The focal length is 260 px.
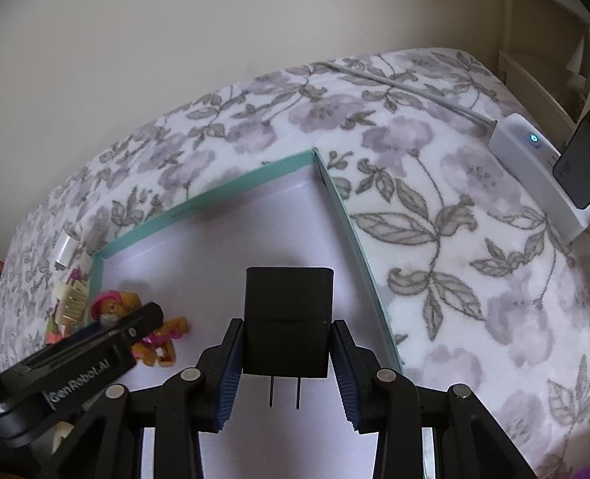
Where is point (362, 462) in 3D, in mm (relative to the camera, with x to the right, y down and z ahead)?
(41, 128, 106)

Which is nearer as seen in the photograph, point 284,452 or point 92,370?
point 92,370

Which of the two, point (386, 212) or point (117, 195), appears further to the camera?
point (117, 195)

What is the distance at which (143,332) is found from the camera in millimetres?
134

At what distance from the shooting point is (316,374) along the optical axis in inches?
4.08

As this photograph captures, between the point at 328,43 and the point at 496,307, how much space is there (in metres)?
0.366

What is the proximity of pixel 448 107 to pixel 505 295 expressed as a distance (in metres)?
0.189

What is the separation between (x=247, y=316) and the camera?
113mm

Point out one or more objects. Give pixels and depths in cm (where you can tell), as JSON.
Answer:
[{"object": "black plug adapter", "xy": [287, 319], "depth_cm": 11.1}, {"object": "white power strip", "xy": [534, 170]}]

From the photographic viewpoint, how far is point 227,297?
0.575 feet

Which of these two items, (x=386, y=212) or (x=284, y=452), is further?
(x=386, y=212)

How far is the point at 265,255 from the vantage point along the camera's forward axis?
182 millimetres

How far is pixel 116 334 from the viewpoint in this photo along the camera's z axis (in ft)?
0.308

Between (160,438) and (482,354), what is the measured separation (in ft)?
0.550

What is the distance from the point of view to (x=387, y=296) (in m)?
0.151

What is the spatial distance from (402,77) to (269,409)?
34.3 cm

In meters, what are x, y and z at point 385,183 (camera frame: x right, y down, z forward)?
(0.068, -0.043, 0.187)

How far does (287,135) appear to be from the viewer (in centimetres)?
23.6
